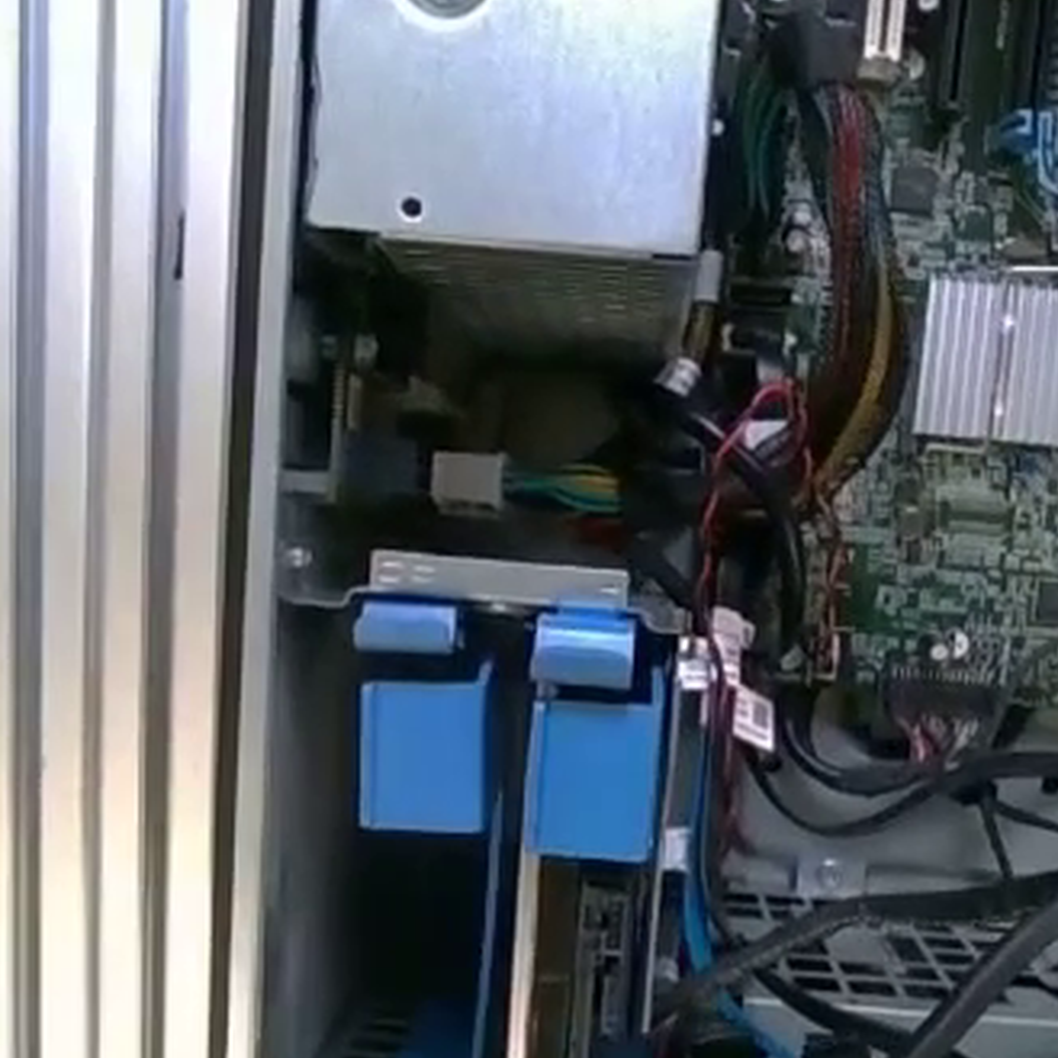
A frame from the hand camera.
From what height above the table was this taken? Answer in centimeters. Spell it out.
Thirty-seven centimetres
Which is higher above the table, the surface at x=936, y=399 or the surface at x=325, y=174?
The surface at x=325, y=174
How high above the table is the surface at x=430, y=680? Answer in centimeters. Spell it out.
Fifteen centimetres
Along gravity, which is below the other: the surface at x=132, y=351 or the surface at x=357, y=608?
The surface at x=132, y=351
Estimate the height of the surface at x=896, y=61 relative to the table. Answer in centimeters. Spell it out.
Three centimetres
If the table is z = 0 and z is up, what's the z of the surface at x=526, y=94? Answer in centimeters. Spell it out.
Sixteen centimetres
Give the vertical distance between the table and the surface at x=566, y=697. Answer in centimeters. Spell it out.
Sixteen centimetres
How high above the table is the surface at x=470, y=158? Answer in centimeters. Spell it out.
Sixteen centimetres
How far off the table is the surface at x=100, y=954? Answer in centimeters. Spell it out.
Zero centimetres
